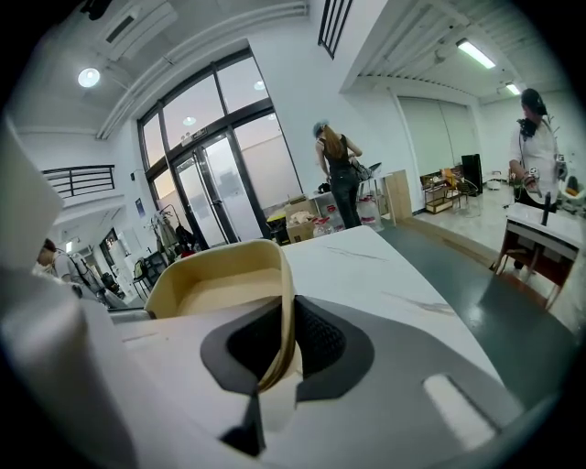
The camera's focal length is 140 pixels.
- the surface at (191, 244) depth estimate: 2.64 m
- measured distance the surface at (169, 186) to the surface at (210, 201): 1.30 m
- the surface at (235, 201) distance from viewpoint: 2.77 m
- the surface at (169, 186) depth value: 2.68 m
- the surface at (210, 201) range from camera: 2.75 m
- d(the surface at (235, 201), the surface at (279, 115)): 1.90 m
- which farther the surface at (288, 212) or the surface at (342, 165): The surface at (288, 212)
